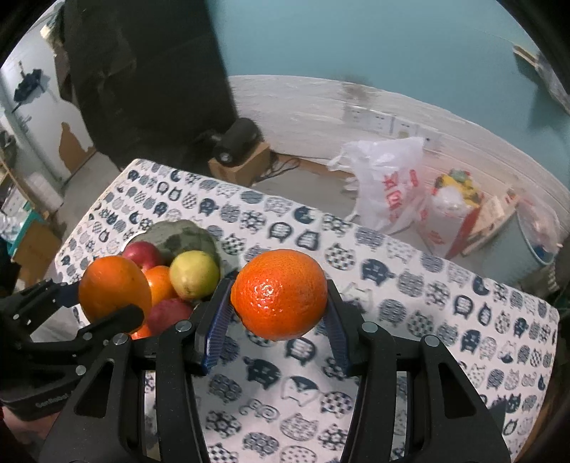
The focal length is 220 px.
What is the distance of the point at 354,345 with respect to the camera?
6.8 cm

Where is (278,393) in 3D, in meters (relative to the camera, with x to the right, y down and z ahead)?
(0.003, 0.188, 0.203)

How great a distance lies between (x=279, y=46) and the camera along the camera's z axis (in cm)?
55.5

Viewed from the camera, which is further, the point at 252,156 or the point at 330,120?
the point at 252,156

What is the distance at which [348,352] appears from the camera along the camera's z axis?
6.6cm

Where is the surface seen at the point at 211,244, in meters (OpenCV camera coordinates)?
(-0.088, 0.019, 0.293)

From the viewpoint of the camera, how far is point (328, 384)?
0.207 m

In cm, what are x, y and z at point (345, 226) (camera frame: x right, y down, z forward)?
(9.8, -0.6, 30.1)

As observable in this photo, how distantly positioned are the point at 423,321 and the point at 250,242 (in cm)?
27.8

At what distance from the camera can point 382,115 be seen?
0.582m

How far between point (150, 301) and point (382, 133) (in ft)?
2.542

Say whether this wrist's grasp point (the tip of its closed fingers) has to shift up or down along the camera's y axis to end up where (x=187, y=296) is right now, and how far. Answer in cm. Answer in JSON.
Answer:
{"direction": "down", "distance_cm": 4.1}

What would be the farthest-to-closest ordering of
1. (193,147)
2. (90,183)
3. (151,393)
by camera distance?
(90,183), (193,147), (151,393)

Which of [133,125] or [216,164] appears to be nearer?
[133,125]

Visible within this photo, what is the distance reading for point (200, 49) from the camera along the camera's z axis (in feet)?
1.884

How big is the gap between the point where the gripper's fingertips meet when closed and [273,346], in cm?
14.0

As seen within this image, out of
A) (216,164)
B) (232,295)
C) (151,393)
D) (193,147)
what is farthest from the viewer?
(216,164)

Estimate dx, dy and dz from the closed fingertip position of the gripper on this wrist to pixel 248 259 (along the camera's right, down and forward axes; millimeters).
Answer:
(-41, 5, 189)

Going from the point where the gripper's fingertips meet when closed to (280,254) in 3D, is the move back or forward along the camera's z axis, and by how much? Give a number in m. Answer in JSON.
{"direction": "back", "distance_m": 0.025}

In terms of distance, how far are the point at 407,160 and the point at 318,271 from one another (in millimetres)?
637

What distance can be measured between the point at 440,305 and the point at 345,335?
25.7 cm

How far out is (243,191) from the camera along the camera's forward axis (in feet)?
1.248

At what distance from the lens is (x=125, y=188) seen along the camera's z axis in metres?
0.488

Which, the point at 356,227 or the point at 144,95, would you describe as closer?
the point at 356,227

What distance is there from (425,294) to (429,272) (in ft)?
0.097

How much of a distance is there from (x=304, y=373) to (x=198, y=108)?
887mm

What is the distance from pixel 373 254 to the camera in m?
0.278
